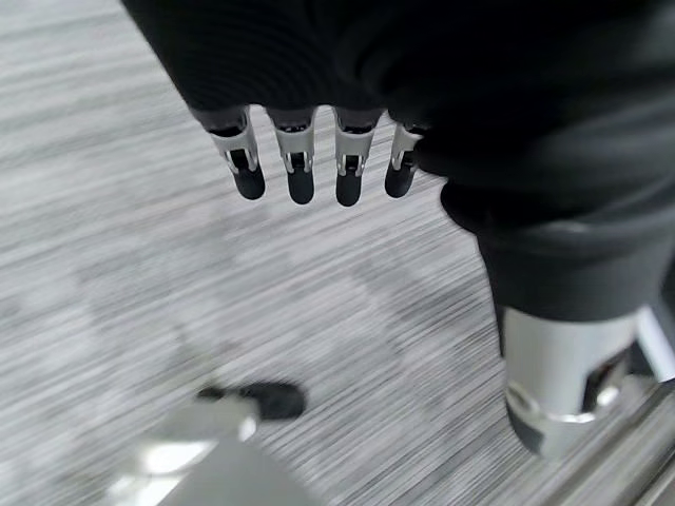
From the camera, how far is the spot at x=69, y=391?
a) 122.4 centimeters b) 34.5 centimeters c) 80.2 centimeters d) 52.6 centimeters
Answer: d
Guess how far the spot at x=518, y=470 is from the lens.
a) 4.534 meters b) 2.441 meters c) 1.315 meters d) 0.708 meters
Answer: d
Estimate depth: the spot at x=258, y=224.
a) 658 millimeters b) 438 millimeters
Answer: a
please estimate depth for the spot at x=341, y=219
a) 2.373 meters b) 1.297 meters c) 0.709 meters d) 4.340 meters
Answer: c
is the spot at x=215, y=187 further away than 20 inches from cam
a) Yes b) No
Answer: a
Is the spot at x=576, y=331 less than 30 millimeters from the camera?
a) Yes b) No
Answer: b
